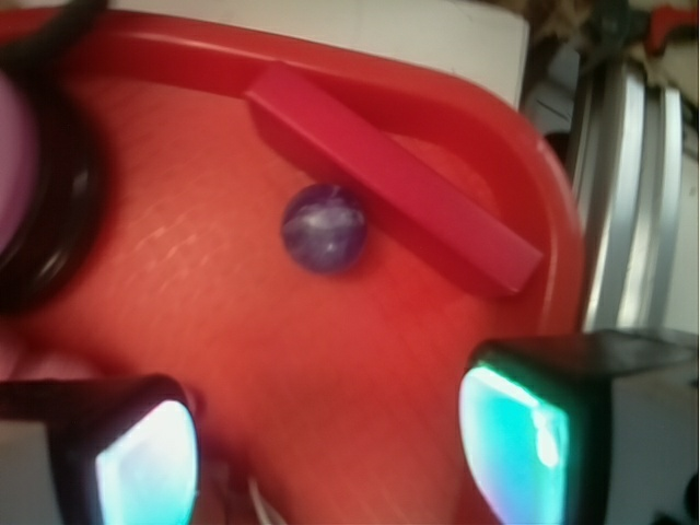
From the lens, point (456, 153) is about 4.5 inches away.
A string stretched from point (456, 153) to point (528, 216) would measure 1.2 inches.
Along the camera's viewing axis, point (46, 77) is 4.1 inches out.
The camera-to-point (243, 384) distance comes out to 4.3 inches.
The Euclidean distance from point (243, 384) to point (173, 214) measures 2.2 inches.
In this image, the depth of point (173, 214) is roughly 4.4 inches.
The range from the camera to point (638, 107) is 4.6 inches.
